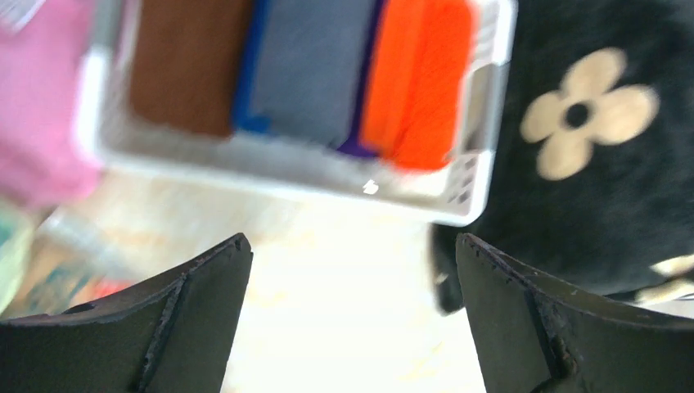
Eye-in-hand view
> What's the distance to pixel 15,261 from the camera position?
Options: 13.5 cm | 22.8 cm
22.8 cm
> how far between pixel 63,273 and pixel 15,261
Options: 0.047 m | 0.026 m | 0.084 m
0.047 m
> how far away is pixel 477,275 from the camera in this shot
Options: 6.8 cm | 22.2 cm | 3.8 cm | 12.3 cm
12.3 cm
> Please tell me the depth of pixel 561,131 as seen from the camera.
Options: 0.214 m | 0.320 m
0.320 m
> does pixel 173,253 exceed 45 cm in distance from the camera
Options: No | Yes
No
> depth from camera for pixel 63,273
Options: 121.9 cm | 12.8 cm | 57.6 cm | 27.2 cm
27.2 cm
